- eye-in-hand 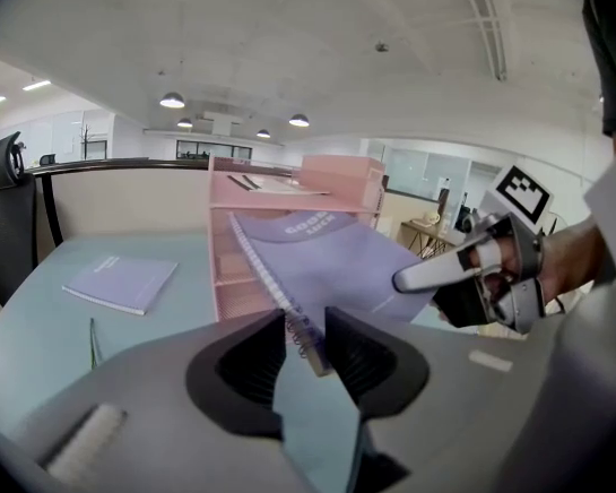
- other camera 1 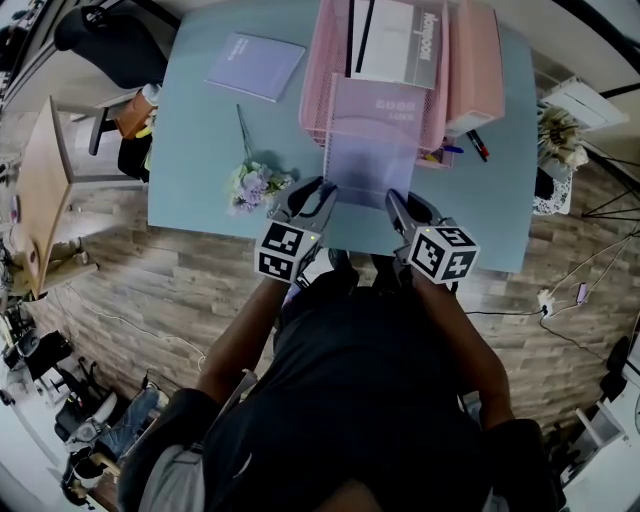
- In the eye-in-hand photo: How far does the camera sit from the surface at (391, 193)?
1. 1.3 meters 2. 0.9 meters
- 1
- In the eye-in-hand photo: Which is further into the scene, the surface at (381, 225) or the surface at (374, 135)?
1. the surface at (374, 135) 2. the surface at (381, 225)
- 1
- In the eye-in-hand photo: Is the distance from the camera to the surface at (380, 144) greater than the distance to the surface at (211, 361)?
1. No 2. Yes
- 2
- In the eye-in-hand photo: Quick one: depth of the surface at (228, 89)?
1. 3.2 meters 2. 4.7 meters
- 1
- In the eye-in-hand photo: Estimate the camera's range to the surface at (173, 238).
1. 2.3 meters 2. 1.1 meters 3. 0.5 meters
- 3
